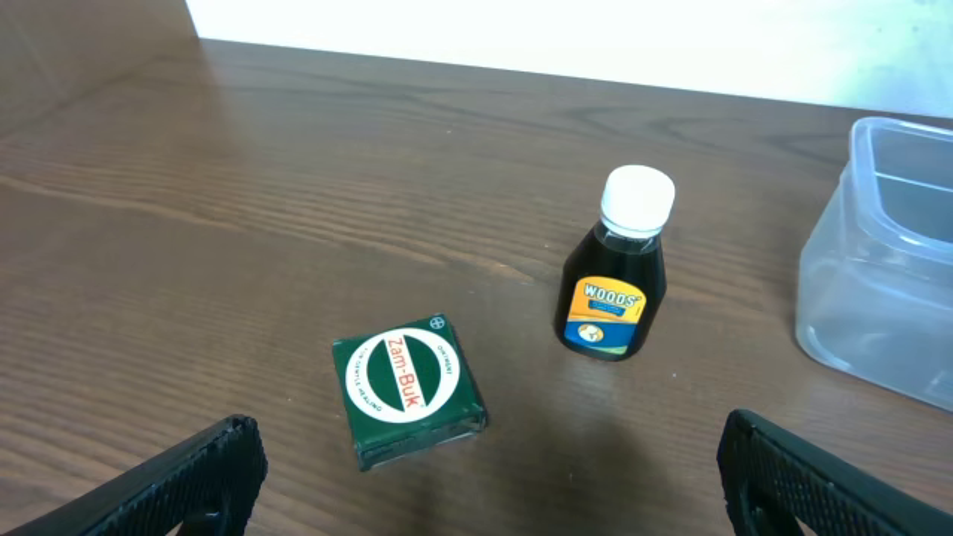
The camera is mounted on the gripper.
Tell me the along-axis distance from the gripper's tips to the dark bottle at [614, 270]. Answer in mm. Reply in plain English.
To be level with the dark bottle at [614, 270], the gripper must still advance 141mm.

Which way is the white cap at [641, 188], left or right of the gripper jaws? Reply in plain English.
Aligning the TCP with the white cap at [641, 188] requires a shift to the right.

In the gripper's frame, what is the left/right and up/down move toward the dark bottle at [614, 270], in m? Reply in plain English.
The sideways and vertical offset from the gripper's axis to the dark bottle at [614, 270] is 0.066m right and 0.032m down.

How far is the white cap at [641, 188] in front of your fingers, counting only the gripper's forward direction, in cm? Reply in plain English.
Looking down the gripper's axis, the fingertips are behind the white cap at [641, 188] by 13.8cm.

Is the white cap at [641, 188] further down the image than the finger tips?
No.

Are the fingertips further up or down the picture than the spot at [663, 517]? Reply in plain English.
The fingertips are further up in the picture.

